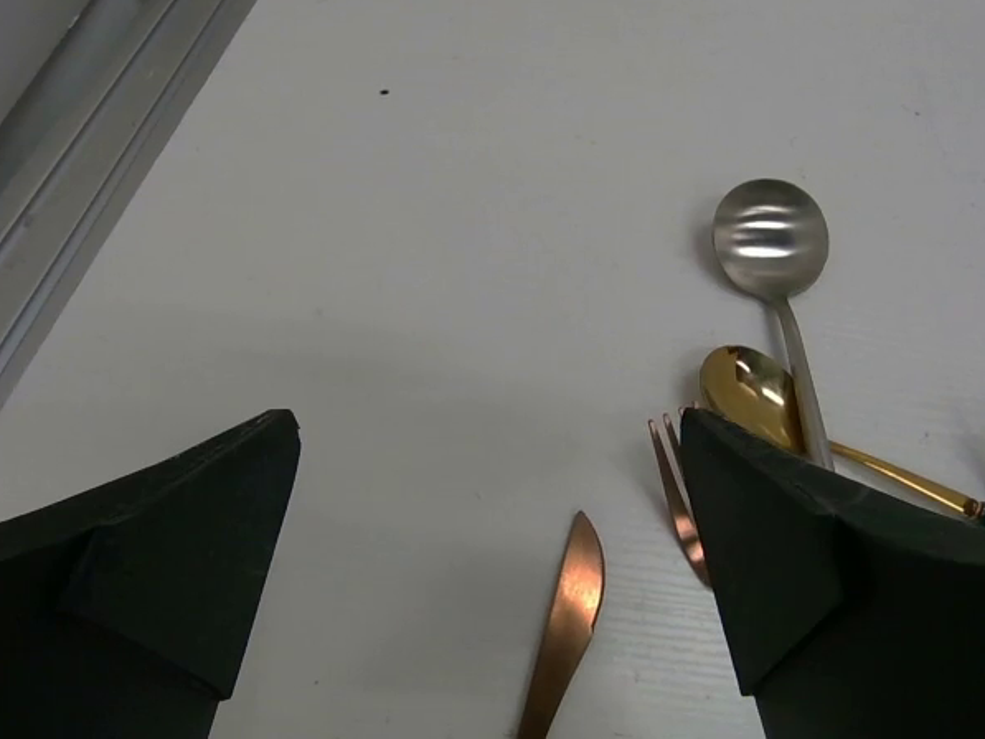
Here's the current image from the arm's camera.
Operator: How distant is the silver spoon from the gripper fingertips?
A: 66.7cm B: 17.0cm C: 132.2cm D: 33.7cm
Robot: B
